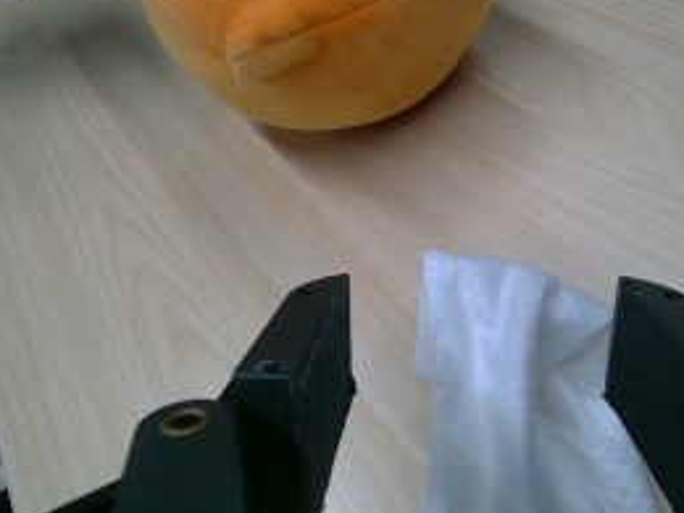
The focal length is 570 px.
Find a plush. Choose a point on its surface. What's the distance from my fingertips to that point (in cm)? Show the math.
Where the fingertips would meet: pixel (470, 309), depth: about 11.2 cm
Plush: pixel (319, 40), depth: about 17.7 cm
Ahead = object depth - fingertip depth = 17.7 - 11.2 = 6.5 cm
Right of the fingertips: about -4.2 cm
Down from the fingertips: about -7.9 cm
Distance = sqrt(ahead^2 + right^2 + down^2) = sqrt(6.5^2 + (-4.2)^2 + (-7.9)^2) = 11.1 cm
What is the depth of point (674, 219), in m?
0.179
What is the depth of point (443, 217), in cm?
20.3
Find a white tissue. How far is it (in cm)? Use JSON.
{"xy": [540, 503], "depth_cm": 13.0}
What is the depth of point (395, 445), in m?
0.158
